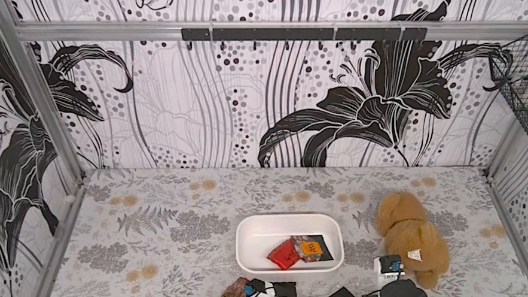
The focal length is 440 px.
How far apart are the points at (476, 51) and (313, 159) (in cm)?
48.3
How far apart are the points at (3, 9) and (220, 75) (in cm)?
45.8
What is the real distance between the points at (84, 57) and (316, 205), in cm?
66.8
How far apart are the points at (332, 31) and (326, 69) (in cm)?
12.9
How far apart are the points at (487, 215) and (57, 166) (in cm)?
114.7
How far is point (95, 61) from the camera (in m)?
1.013
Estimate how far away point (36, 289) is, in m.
1.061
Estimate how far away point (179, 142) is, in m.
1.196
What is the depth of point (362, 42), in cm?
98.6
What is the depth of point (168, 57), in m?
1.009
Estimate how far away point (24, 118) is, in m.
1.011
